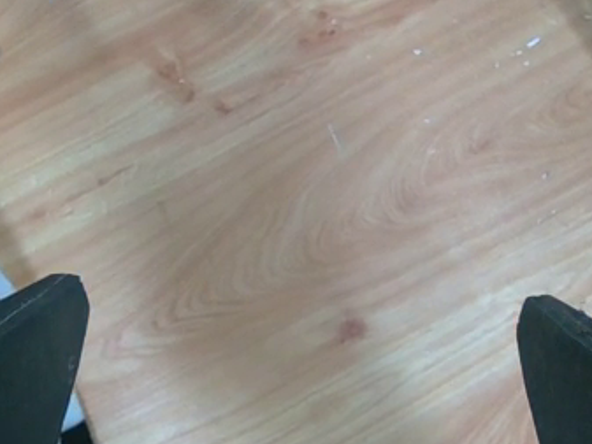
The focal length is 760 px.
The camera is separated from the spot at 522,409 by 0.433 metres.
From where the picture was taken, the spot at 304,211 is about 0.423 metres away.
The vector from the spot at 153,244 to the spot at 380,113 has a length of 0.146 metres.
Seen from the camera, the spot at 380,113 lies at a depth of 0.430 metres.
